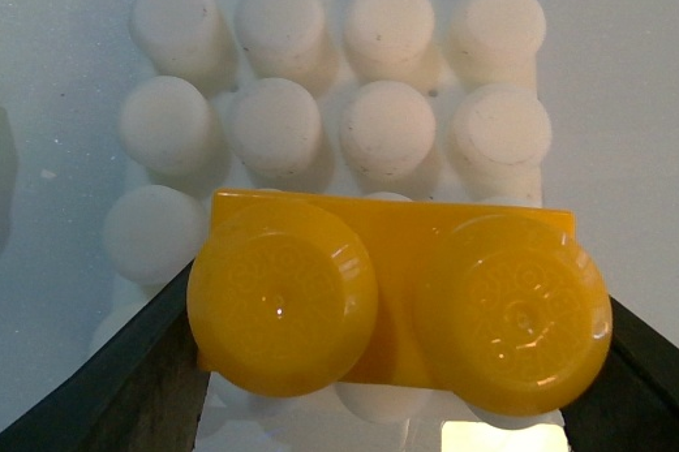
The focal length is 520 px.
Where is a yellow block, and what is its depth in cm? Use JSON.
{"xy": [477, 301], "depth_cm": 6.7}
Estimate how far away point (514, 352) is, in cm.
6.5
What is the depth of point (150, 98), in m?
0.144
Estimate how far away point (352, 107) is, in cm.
14.1
